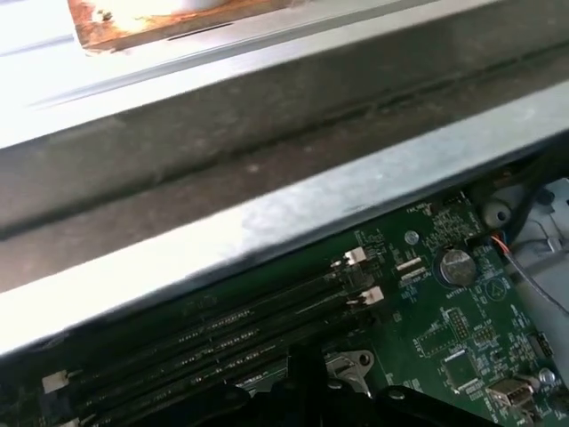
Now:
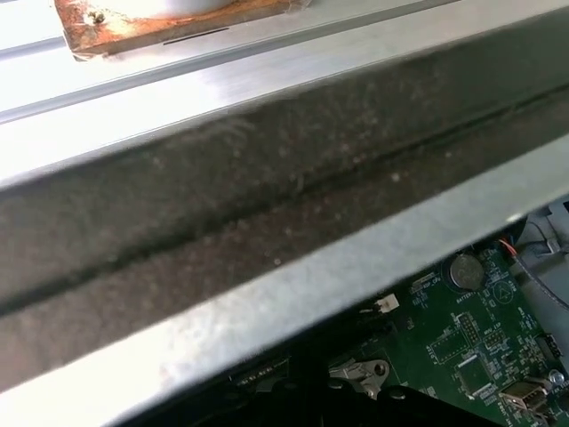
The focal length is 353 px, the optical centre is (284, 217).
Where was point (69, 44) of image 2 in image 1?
[80, 41]
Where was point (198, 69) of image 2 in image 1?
[201, 64]
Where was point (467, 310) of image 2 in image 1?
[457, 305]
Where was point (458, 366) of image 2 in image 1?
[444, 360]
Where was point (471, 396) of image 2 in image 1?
[457, 390]
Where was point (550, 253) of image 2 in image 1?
[551, 251]
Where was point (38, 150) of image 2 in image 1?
hidden
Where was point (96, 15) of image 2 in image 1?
[104, 13]
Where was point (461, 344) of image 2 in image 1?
[449, 339]
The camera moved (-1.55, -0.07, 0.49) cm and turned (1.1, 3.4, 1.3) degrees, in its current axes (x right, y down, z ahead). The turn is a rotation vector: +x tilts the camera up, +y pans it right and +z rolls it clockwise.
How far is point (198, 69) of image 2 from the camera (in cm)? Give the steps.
Same point in image 1: (201, 64)
Lens distortion: small
Corrected for the turn = (201, 64) rotated by (-1.1, -3.4, -1.3) degrees = (176, 72)
Parallax in x = 176 - 198 = -22 px
Pixels from centre = 176 - 284 = -108 px
Depth = (focal length * move right - pixels from centre * move ahead) / parallax = (353 * (-1.55) - (-108) * 0.49) / (-22) = (-547.15 - (-52.92)) / (-22) = -494.23 / (-22) = 22.5 cm
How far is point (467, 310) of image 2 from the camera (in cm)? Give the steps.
Same point in image 1: (457, 305)
Lens distortion: small
Corrected for the turn = (457, 305) rotated by (-1.1, -3.4, -1.3) degrees = (434, 306)
Parallax in x = 434 - 467 = -33 px
Pixels from centre = 434 - 284 = 150 px
Depth = (focal length * move right - pixels from centre * move ahead) / parallax = (353 * (-1.55) - 150 * 0.49) / (-33) = (-547.15 - 73.5) / (-33) = -620.65 / (-33) = 18.8 cm
